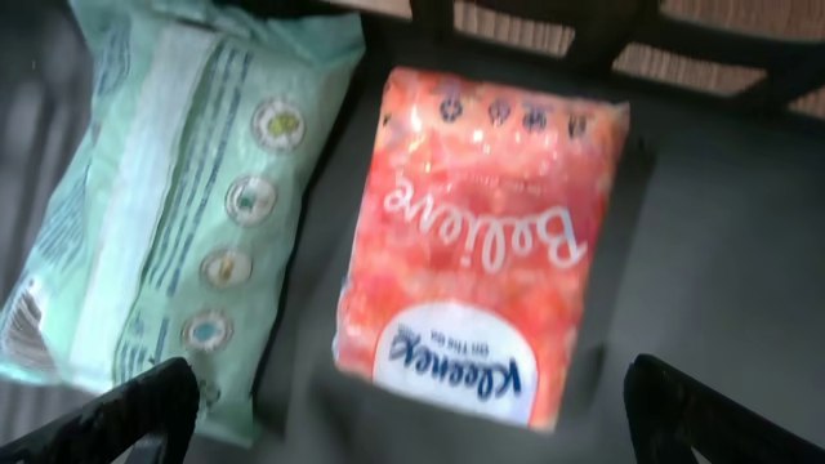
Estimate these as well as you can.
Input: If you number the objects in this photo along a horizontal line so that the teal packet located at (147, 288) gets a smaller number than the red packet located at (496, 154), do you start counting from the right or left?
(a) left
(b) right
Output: a
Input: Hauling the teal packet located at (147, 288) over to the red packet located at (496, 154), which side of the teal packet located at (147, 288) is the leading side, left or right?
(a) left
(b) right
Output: b
